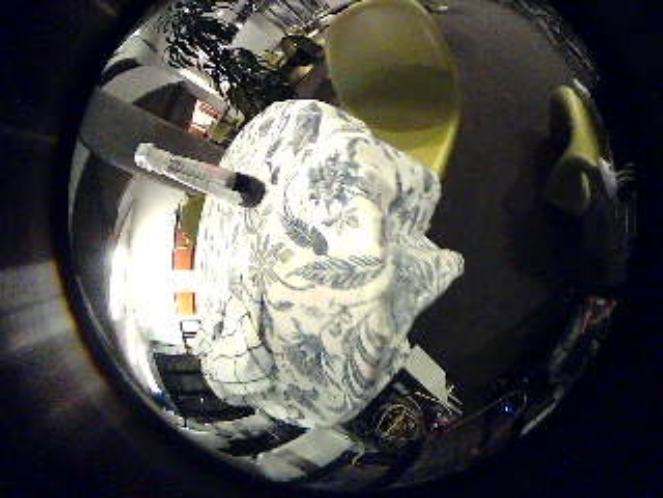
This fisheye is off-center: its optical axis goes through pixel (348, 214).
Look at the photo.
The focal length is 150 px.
1. Along the viewing direction, how far away is the spot at pixel x=280, y=337?
0.166m.
2. The spot at pixel x=396, y=100 from the spot at pixel x=282, y=260, distance?
0.545m.
3. How far into the scene is the spot at pixel x=311, y=117, counting from the camera?
0.240m.
4. The spot at pixel x=330, y=233 and the spot at pixel x=396, y=100: which one is nearer to the camera?
The spot at pixel x=330, y=233.
